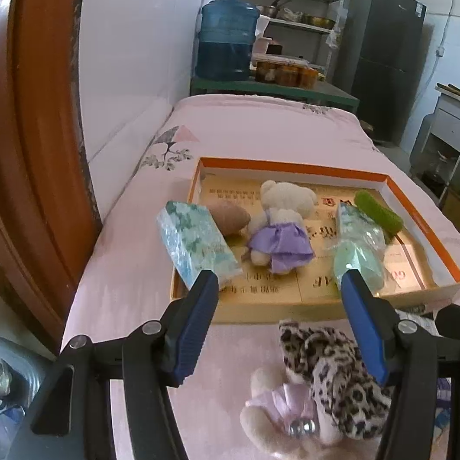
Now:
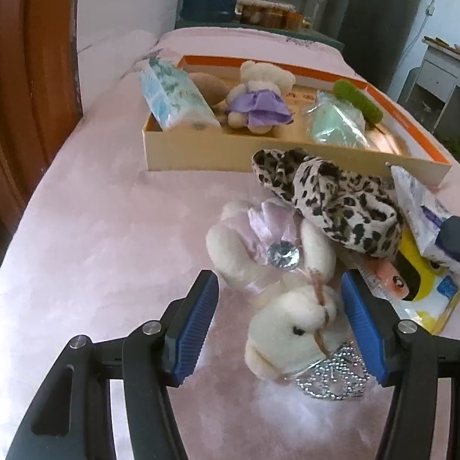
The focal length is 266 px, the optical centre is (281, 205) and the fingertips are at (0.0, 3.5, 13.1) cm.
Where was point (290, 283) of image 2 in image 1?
[308, 447]
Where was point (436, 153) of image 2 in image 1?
[455, 269]
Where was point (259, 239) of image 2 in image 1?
[282, 417]
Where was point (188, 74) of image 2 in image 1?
[208, 207]
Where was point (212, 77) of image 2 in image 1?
[232, 205]
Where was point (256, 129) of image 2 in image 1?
[279, 272]
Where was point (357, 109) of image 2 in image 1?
[377, 226]
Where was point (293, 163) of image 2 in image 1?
[315, 347]
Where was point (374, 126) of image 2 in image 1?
[394, 236]
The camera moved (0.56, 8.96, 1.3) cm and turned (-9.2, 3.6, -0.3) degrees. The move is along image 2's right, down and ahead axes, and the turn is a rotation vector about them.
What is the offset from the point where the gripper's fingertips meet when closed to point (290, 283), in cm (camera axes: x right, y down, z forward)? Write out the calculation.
Same point in image 1: (308, 447)
Lens distortion: too large to triangulate
Depth by eye ≈ 11.1 cm
Right of the camera = (x - centre x) · depth / focal length = (290 - 281) · 11.1 / 266 = 0.4 cm
Down from the camera = (y - centre y) · depth / focal length = (283 - 205) · 11.1 / 266 = 3.3 cm
Offset = (right, down, depth) - fingertips = (0.4, 3.3, 11.1) - (0.0, 3.5, 13.1) = (0.4, -0.2, -2.0) cm
If I closed now, would that point be between the fingertips? yes
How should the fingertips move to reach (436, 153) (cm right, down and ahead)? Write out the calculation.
Same point in image 1: (455, 269)
Lens distortion: too large to triangulate
Depth by eye ≈ 26.8 cm
Right of the camera ≈ 18.1 cm
Down from the camera ≈ -6.0 cm
Offset = (right, down, depth) - fingertips = (18.1, -6.0, 26.8) - (0.0, 3.5, 13.1) = (18.1, -9.5, 13.7) cm
If I closed now, would that point be between the fingertips? no
